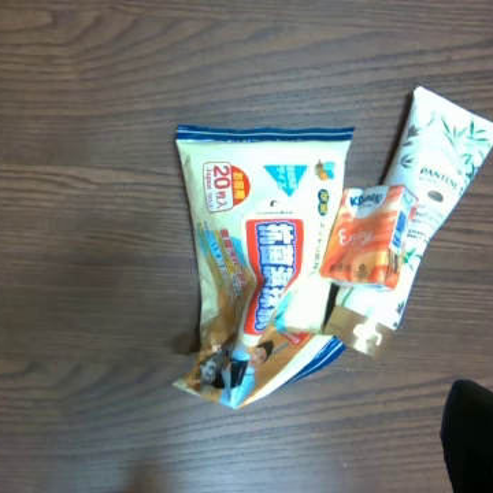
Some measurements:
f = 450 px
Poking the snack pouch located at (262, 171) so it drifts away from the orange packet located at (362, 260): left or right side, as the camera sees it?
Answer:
right
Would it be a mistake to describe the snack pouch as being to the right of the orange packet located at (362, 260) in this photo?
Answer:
yes
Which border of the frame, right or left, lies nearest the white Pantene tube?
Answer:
right
